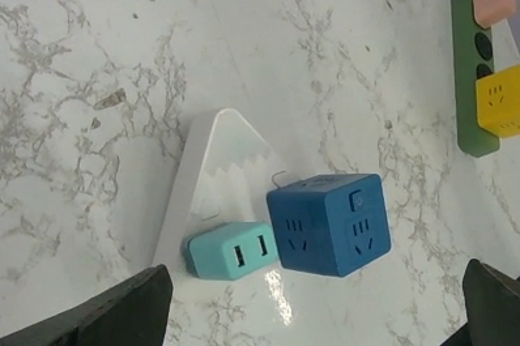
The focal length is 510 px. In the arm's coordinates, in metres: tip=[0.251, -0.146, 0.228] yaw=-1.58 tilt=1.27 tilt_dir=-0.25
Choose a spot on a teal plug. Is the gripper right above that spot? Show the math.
Teal plug: at (233, 250)
Spot straight below the gripper: (103, 331)
Error right in the image ~ 0.046 m
Error up in the image ~ 0.042 m
Image right, in the arm's axes = (cos(yaw), sin(yaw)) = (cos(-1.58), sin(-1.58)) = (-0.009, -1.000)
Image up, in the arm's axes = (-sin(yaw), cos(yaw)) = (1.000, -0.009)
Move = error right * image right + error up * image up = 0.046 * (-0.009, -1.000) + 0.042 * (1.000, -0.009) = (0.042, -0.046) m
New position = tip + move = (0.251, -0.146) + (0.042, -0.046) = (0.293, -0.192) m
Distance to move = sqrt(0.042**2 + (-0.046)**2) = 0.062 m
Lined up (within 0.02 m)? 0.062 >= 0.02, so no
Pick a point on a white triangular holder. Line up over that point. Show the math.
White triangular holder: at (209, 179)
Spot straight below the gripper: (103, 331)
Error right in the image ~ 0.043 m
Error up in the image ~ 0.096 m
Image right, in the arm's axes = (cos(yaw), sin(yaw)) = (cos(-1.58), sin(-1.58)) = (-0.009, -1.000)
Image up, in the arm's axes = (-sin(yaw), cos(yaw)) = (1.000, -0.009)
Move = error right * image right + error up * image up = 0.043 * (-0.009, -1.000) + 0.096 * (1.000, -0.009) = (0.096, -0.044) m
New position = tip + move = (0.251, -0.146) + (0.096, -0.044) = (0.347, -0.190) m
Distance to move = sqrt(0.096**2 + (-0.044)**2) = 0.106 m
Already lined up (within 0.02 m)? 0.106 >= 0.02, so no
